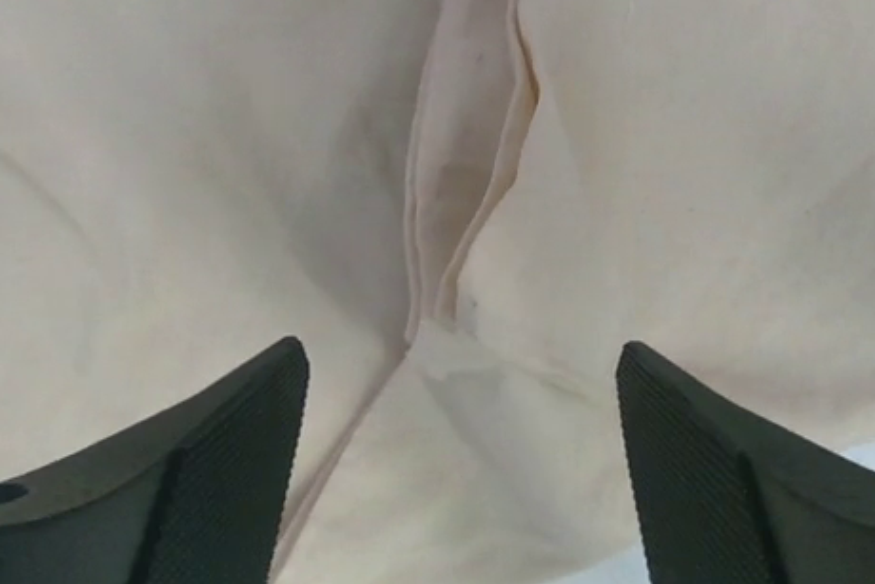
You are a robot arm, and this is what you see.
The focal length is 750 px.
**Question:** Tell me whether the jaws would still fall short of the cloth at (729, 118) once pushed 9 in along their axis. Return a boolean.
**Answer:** false

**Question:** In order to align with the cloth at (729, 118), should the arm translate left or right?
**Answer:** right

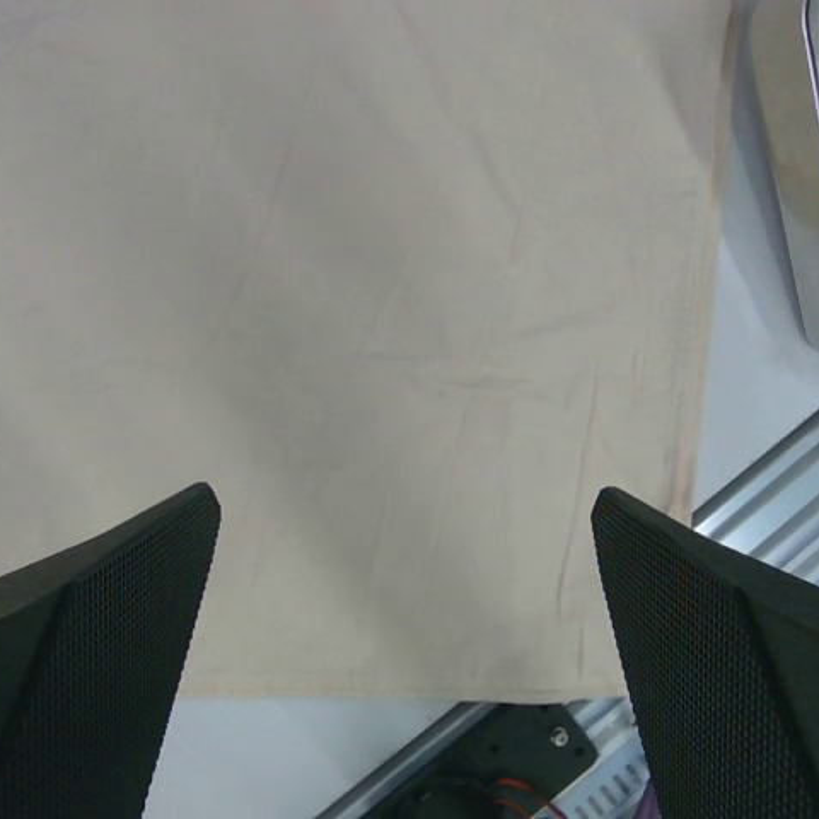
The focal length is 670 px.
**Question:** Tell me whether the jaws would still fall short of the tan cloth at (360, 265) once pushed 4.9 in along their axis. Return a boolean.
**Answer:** true

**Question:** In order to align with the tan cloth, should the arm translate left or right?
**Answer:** left

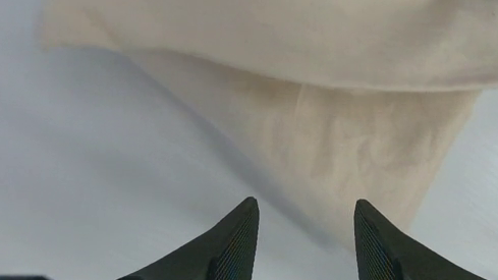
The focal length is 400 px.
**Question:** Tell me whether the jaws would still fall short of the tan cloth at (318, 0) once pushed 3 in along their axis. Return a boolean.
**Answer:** true

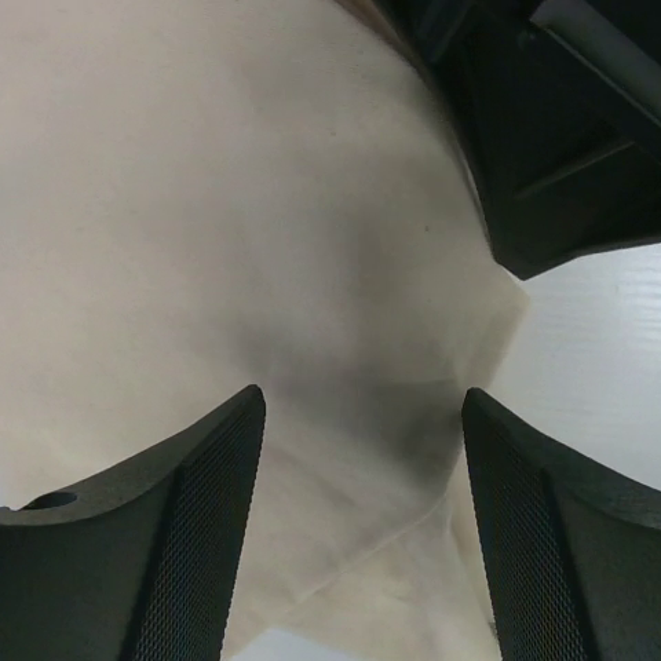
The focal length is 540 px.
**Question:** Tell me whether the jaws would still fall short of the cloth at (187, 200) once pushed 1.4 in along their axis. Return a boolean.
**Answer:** true

